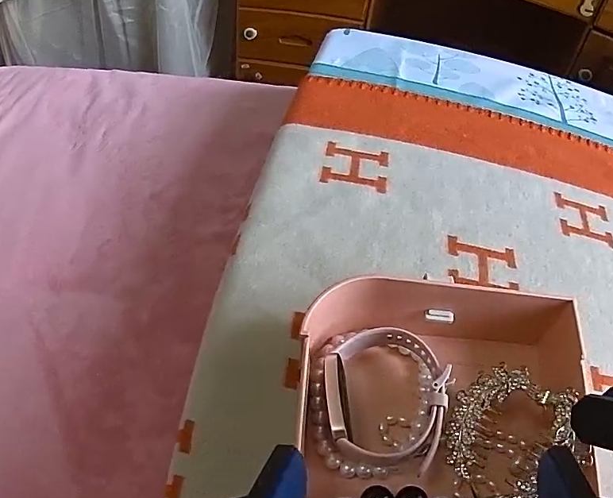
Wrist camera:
how much farther the surface at x=222, y=59 is than the surface at x=439, y=243: 103.6 centimeters
closest between the surface at x=569, y=51 and the surface at x=187, y=117: the surface at x=187, y=117
camera-nearest of the surface at x=386, y=455 and the surface at x=300, y=1: the surface at x=386, y=455
distance from the surface at x=329, y=353 to the surface at x=187, y=117: 44.7 centimeters
